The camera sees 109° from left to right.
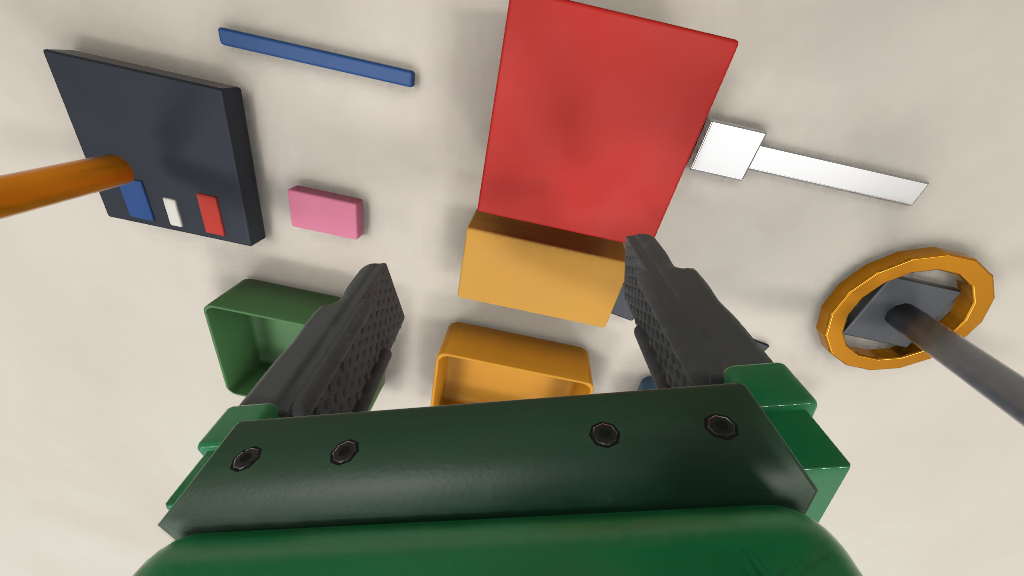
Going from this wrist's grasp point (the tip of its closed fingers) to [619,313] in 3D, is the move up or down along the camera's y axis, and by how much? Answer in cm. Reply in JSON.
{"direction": "down", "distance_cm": 2.6}

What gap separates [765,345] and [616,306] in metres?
0.15

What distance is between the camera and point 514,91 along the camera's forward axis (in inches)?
6.83

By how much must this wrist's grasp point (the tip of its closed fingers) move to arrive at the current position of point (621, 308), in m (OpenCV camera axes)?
(0.098, 0.022, 0.172)

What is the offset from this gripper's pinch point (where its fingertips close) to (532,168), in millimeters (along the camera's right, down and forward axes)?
(12, -58, 37)

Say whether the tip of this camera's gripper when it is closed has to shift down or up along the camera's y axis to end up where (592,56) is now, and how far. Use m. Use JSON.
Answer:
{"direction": "up", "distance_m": 0.099}

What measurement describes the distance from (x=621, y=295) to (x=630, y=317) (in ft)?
0.08

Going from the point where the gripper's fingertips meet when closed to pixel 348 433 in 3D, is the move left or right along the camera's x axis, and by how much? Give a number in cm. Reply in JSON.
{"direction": "left", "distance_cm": 2.7}

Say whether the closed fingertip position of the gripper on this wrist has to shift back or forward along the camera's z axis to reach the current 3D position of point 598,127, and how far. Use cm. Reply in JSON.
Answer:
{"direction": "forward", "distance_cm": 2.5}

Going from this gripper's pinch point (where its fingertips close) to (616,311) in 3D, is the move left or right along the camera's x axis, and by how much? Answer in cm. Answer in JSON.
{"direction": "right", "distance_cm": 9.4}

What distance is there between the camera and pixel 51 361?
43.9 cm

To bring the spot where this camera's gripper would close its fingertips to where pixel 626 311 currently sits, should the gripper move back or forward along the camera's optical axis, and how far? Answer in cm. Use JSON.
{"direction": "forward", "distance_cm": 17.3}

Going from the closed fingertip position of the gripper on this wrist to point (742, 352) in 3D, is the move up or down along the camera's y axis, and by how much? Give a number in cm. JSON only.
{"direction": "down", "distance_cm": 1.8}

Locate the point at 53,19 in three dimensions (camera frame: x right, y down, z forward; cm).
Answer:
(-31.5, -18.4, 25.4)

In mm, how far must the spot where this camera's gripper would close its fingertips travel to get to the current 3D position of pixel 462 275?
131

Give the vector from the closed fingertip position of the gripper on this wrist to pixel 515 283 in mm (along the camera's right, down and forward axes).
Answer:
(5, 0, 126)

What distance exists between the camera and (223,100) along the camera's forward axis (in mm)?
254

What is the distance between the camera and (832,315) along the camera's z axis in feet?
1.00

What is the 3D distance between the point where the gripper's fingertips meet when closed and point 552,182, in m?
0.07
